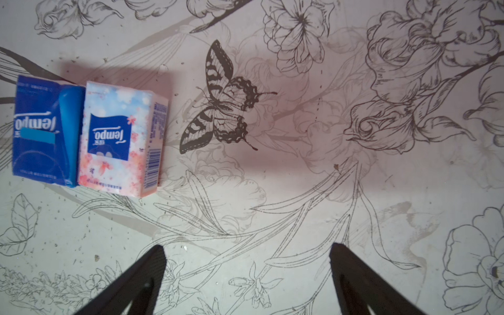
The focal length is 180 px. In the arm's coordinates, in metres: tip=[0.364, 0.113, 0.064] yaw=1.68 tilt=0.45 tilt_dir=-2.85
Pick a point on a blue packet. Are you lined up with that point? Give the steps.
Blue packet: at (50, 102)
Spot straight below the gripper: (254, 216)
Gap right in the picture ≈ -0.151 m
Gap up in the picture ≈ 0.085 m
Picture right, in the arm's axes = (cos(yaw), sin(yaw)) = (cos(1.68), sin(1.68)) = (-0.109, 0.994)
Picture up, in the arm's axes = (-sin(yaw), cos(yaw)) = (-0.994, -0.109)
Move = gap right × picture right + gap up × picture up = -0.151 × (-0.109, 0.994) + 0.085 × (-0.994, -0.109) = (-0.068, -0.159) m
Target = tip + move = (0.364, 0.113) + (-0.068, -0.159) = (0.296, -0.046) m
Length of the move = √((-0.068)² + (-0.159)²) = 0.173 m
Lined up (within 0.02 m)? 0.173 ≥ 0.02, so no
